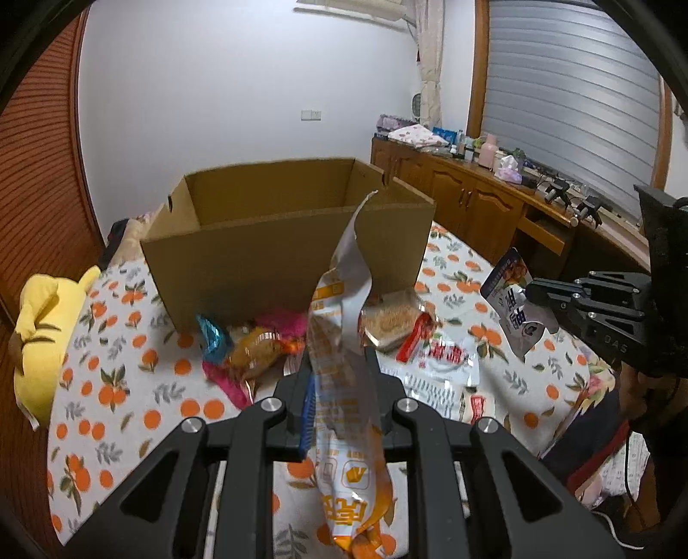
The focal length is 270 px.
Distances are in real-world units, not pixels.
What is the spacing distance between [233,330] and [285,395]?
0.629 ft

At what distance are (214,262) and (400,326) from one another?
0.631ft

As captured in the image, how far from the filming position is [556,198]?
98.8cm

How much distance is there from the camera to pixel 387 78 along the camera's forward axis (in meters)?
1.77

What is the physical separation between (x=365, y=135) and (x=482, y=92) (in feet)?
3.63

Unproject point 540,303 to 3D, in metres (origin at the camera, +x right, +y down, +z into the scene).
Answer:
(0.162, 0.015, 0.172)

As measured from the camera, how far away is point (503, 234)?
48.47 inches

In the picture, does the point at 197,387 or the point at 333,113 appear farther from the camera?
the point at 333,113

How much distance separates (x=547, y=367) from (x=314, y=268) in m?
0.30

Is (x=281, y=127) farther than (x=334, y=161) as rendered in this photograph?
Yes

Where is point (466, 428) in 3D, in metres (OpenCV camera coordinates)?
(0.040, 0.046, 0.069)

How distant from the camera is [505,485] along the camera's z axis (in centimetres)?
4.1

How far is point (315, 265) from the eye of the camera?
26.4 centimetres

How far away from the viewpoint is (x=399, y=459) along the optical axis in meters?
0.07

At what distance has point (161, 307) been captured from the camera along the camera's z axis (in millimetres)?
283

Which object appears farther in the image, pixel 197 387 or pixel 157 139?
pixel 157 139

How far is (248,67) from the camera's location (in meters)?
1.35

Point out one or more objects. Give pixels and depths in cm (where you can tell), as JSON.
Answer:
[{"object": "open cardboard box", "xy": [284, 241], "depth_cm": 23.2}, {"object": "yellow plush toy", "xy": [39, 327]}]
